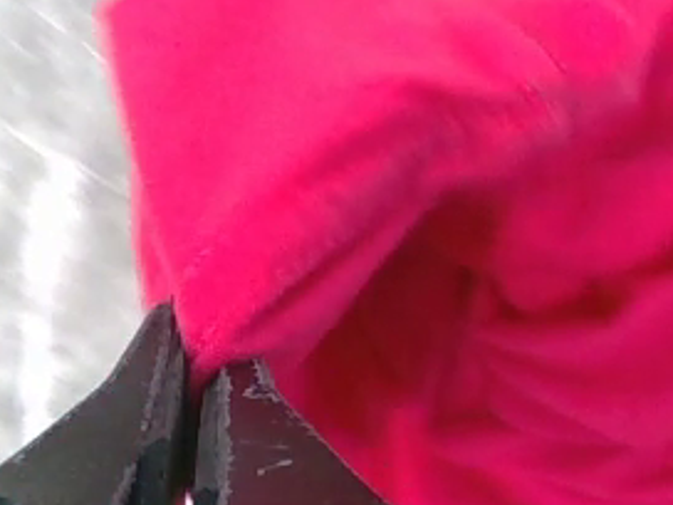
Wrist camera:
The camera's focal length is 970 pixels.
For this image, determine the depth of the point at (389,394). Use centimeters. Roughly is fine. Say it as you would aloud.
Twenty-three centimetres
how much further is the point at (11,335) than the point at (540,95) from the cam
Use centimeters. Roughly is fine. Say it as you would aloud.
Thirteen centimetres
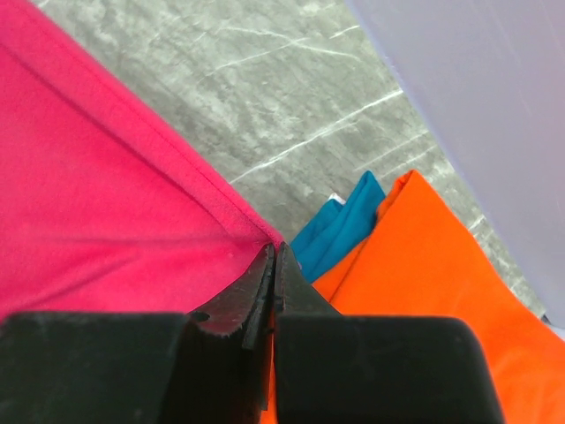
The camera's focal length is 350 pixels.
For this image, determine the depth of the point at (392,192). Use centimeters. Roughly is fine. Say it as you would aloud.
Twenty-five centimetres
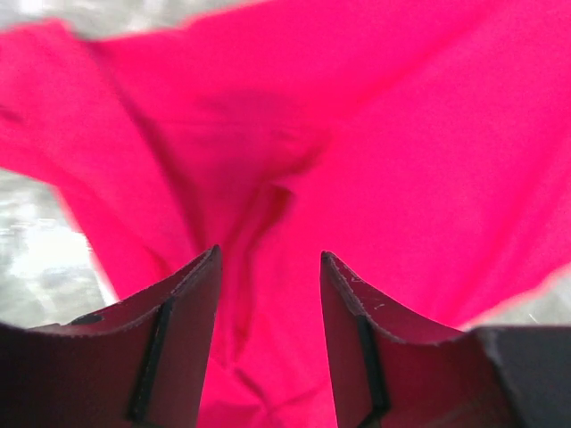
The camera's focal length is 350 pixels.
For this image, determine the depth of the point at (308,154). Use centimeters. Roughly is fine. Say it as you would aloud.
Twenty-four centimetres
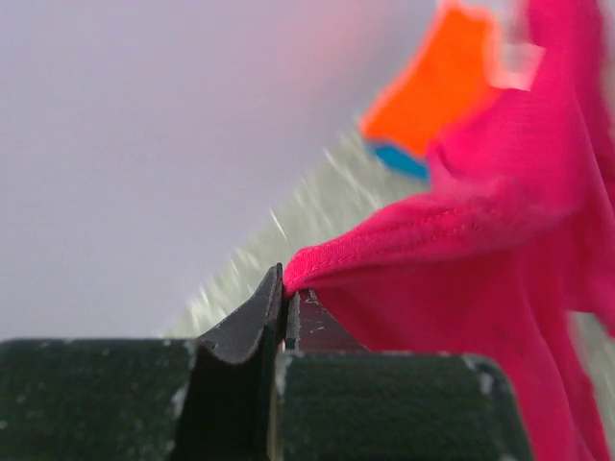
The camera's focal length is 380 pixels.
For this image, determine the depth of the point at (264,194). Use centimeters. Roughly is fine. Say it as you would aloud.
Sixty-six centimetres
